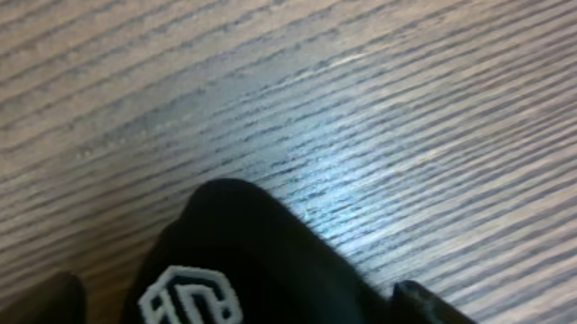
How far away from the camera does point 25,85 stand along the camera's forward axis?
0.398 feet

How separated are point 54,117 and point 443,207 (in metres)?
0.105

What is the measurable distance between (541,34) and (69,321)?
14.0cm

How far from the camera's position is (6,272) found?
113mm

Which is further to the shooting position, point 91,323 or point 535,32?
point 535,32

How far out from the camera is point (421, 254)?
125mm

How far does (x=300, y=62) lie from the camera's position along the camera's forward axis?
5.12 inches

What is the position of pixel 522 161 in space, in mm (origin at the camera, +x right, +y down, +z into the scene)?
(61, 0, 132)

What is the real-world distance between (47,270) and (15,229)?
0.014 meters

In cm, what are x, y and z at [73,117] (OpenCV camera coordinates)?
(-5.7, -1.2, 12.1)

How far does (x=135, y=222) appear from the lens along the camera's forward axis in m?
0.118

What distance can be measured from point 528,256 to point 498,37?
6.0 centimetres

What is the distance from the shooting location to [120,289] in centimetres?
11.5

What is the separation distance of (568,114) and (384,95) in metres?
0.050

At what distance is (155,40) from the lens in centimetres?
12.7

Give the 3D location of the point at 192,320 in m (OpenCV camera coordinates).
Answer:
(-0.018, 0.030, 0.089)

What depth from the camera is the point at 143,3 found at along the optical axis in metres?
0.128

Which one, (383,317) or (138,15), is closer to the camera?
(383,317)

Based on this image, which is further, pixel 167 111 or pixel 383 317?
pixel 167 111

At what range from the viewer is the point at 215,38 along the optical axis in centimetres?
12.9

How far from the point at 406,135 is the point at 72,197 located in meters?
0.089
